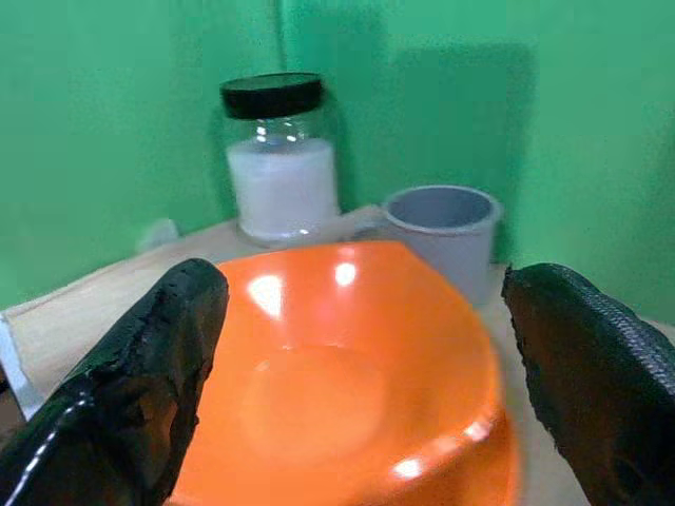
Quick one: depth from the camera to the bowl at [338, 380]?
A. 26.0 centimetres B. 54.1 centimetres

A

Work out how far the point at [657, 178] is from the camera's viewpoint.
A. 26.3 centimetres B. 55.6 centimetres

A

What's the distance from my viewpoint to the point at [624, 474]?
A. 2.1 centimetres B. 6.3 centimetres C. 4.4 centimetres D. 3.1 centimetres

B

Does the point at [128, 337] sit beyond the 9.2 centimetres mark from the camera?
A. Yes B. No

B

